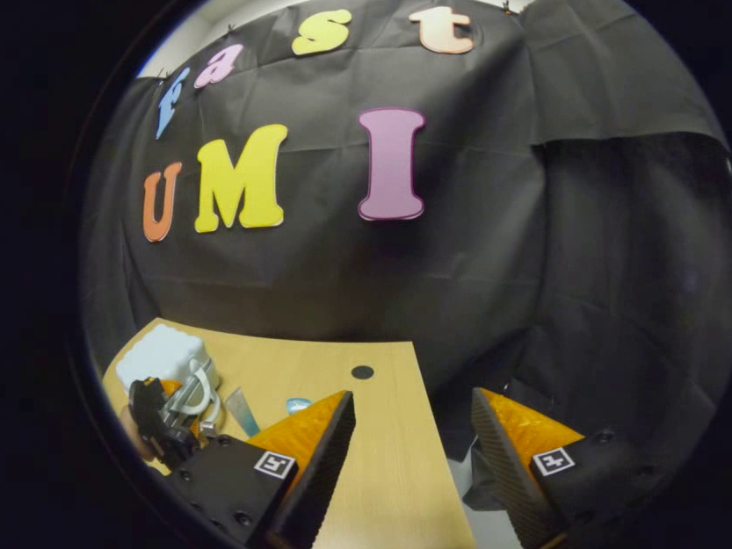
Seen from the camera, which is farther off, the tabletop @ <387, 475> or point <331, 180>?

Point <331, 180>.

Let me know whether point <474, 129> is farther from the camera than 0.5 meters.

Yes.

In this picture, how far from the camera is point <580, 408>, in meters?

0.605 meters.

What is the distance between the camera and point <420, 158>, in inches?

26.8 inches.

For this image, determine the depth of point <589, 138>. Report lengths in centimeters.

51.7 centimeters.

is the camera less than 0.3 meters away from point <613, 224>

No.

